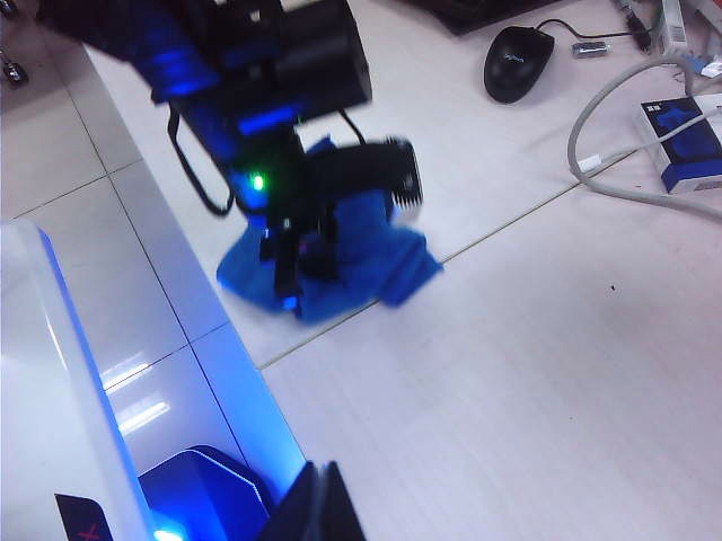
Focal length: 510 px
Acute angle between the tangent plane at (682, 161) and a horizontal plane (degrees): 5
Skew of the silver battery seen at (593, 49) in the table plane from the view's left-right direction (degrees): 3
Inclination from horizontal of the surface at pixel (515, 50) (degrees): 10
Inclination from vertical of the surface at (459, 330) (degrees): 90
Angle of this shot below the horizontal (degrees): 62
